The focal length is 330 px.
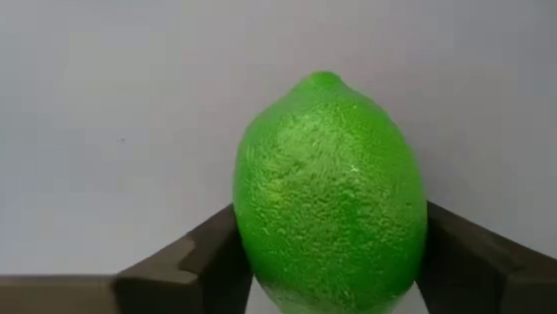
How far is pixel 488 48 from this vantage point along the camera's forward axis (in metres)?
0.110

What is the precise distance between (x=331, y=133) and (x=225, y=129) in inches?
2.57

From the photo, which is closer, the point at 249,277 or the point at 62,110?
the point at 249,277

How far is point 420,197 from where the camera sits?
0.251ft

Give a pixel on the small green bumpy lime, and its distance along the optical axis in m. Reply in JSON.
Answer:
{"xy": [329, 199], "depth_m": 0.072}

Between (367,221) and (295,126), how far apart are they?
0.027 metres

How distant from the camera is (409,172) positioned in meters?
0.076

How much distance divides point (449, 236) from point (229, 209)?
5.5 cm

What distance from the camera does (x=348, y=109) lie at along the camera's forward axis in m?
0.077

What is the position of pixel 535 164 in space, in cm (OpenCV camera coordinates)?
(8.7, 0.2, 10.4)

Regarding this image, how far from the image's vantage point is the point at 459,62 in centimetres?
11.2

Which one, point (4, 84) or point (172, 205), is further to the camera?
point (4, 84)

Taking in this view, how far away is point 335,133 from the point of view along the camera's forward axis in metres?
0.074

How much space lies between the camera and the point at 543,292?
1.81 inches

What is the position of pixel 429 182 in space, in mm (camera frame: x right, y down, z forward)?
(53, 9, 111)

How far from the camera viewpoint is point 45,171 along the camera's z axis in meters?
0.147

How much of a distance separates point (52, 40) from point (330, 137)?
14.7 centimetres

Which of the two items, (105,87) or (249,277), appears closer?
(249,277)
